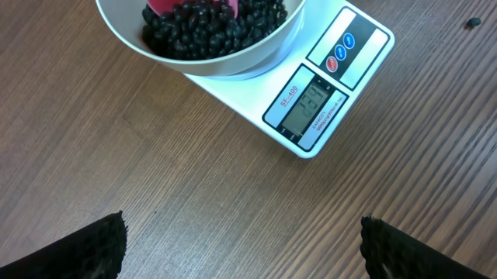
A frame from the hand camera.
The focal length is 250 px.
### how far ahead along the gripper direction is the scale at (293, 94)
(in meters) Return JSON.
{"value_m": 0.163}

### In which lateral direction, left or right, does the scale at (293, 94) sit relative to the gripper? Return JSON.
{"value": "right"}

